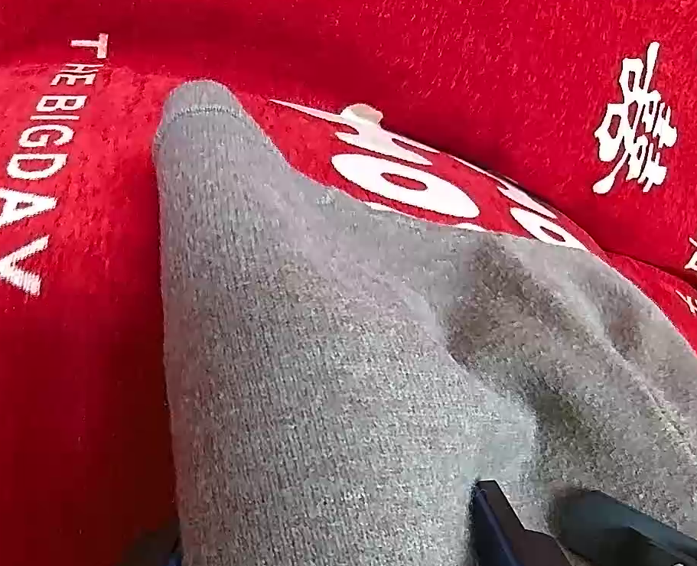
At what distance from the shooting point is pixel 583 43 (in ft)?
1.289

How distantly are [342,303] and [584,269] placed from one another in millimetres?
132

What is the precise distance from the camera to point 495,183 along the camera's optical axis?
0.490m

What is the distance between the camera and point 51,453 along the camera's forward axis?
121mm

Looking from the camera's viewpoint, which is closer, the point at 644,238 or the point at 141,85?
the point at 141,85

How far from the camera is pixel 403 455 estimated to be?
0.304ft

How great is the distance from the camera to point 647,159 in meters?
0.507

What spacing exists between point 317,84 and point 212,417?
0.357 metres

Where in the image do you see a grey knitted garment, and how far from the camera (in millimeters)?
[326, 378], 95 millimeters

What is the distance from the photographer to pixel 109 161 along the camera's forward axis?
0.767 feet

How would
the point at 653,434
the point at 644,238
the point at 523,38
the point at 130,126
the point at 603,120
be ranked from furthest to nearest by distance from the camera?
1. the point at 644,238
2. the point at 603,120
3. the point at 523,38
4. the point at 130,126
5. the point at 653,434

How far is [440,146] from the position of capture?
1.516 feet

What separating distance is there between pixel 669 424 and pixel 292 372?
5.13 inches

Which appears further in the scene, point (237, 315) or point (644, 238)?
point (644, 238)

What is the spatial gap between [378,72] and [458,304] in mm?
279

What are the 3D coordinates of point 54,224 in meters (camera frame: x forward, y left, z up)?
(0.185, 0.132, 0.032)

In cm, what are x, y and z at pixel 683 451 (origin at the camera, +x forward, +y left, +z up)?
(12.2, -11.3, -5.1)

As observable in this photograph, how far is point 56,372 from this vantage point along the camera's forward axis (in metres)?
0.141
